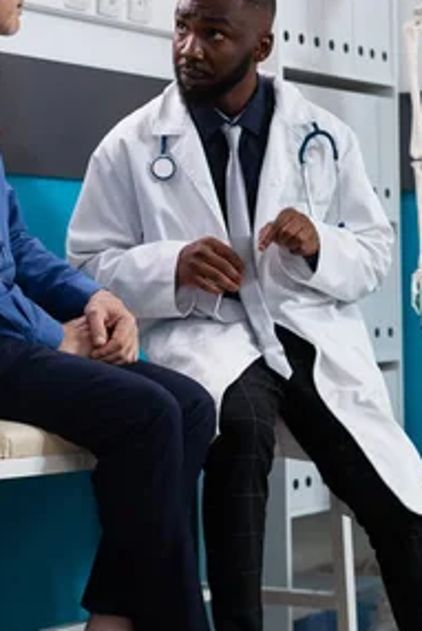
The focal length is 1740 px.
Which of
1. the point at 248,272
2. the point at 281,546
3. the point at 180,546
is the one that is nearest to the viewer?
the point at 180,546

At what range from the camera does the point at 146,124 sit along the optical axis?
309cm

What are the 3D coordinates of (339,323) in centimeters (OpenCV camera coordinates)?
(22, 1, 301)

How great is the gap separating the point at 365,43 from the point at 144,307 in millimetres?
1250

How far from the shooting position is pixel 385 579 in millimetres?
2790

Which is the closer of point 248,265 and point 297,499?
point 248,265

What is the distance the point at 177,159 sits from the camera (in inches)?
119

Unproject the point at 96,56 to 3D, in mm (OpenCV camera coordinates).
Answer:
(-223, -503, 3373)

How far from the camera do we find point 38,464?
2426 mm

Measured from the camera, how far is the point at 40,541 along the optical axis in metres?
3.21

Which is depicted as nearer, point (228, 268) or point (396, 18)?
point (228, 268)

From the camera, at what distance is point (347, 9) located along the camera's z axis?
3.86 meters

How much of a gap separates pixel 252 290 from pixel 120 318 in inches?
12.9

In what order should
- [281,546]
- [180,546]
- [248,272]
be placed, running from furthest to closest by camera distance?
[281,546] > [248,272] > [180,546]

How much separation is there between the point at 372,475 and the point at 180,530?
479 millimetres

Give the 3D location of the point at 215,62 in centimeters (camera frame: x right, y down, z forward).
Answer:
(1, -44, 301)

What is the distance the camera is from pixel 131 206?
3093 mm

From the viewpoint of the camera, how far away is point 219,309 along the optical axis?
2952mm

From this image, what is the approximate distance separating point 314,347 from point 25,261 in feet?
1.66

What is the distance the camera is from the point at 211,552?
2.76 metres

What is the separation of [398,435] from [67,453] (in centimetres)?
65

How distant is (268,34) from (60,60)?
0.42 m

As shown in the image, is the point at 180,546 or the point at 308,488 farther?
the point at 308,488
